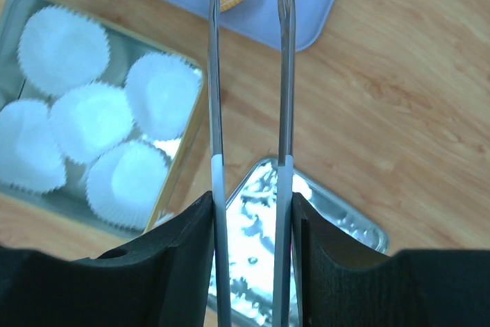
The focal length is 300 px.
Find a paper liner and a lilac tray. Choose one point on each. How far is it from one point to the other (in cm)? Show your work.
Paper liner: at (63, 48), depth ≈ 30.5 cm
Lilac tray: at (250, 18), depth ≈ 31.4 cm
Offset across the image ≈ 19.6 cm
Depth offset = 31.4 − 30.5 = 0.9 cm
Straight-line distance = √(offset across the image² + depth offset²) = √(19.6² + 0.9²) = 19.6 cm
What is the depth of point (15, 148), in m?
0.297
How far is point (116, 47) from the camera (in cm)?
29.0
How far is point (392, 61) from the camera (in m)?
0.332
